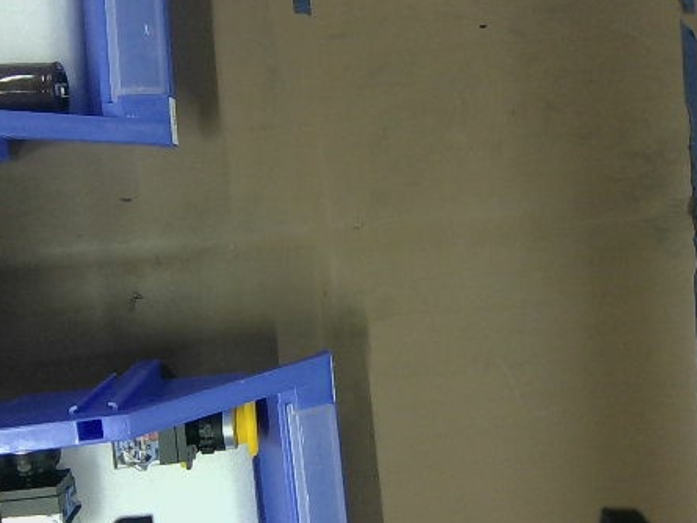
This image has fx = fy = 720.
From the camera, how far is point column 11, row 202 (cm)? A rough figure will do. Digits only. 42
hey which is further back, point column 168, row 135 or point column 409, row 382 point column 409, row 382
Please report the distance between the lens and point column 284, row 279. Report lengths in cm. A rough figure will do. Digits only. 44
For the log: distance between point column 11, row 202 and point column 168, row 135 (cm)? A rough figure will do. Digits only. 13
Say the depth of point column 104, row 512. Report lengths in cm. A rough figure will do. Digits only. 42
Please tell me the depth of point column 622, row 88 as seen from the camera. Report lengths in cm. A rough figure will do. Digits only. 44
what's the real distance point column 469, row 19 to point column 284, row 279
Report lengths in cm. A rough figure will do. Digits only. 19
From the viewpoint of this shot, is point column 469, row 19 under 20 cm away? no
